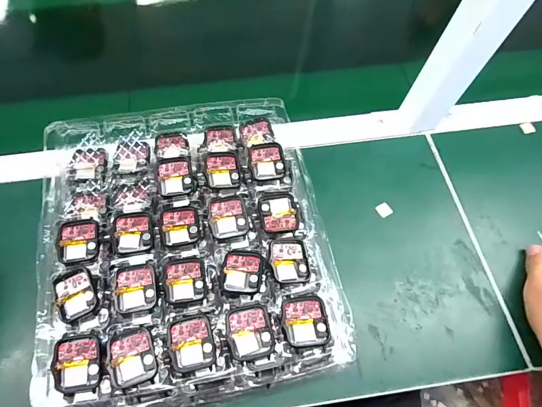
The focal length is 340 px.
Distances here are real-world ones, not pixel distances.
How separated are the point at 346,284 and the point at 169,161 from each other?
0.23 metres

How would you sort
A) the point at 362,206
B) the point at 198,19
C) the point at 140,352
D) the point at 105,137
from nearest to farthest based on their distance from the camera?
the point at 140,352
the point at 105,137
the point at 362,206
the point at 198,19

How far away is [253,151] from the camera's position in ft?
1.20

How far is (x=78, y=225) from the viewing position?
31.3 centimetres

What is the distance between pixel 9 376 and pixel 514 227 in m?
0.61

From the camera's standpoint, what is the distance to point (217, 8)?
0.60 meters

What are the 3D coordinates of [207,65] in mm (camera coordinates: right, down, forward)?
(-117, -245, 618)

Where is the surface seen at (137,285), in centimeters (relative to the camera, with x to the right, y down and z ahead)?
(-12.2, 7.5, 29.3)

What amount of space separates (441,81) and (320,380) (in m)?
0.35

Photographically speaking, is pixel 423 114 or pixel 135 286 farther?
pixel 423 114

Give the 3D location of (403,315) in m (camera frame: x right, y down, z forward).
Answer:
(0.141, 0.122, 0.371)

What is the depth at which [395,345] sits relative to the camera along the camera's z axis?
1.163ft

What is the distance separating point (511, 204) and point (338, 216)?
0.710 feet

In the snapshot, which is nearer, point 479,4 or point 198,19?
point 479,4

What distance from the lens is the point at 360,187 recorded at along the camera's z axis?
1.451 feet

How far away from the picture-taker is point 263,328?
0.924ft

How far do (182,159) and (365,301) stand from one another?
252mm

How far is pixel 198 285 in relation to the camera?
301mm

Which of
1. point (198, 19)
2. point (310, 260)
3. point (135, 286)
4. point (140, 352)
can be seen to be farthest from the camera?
point (198, 19)

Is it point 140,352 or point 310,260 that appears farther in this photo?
point 310,260

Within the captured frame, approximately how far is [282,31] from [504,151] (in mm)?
440

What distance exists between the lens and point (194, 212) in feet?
1.10

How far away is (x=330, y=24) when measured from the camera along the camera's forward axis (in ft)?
2.35
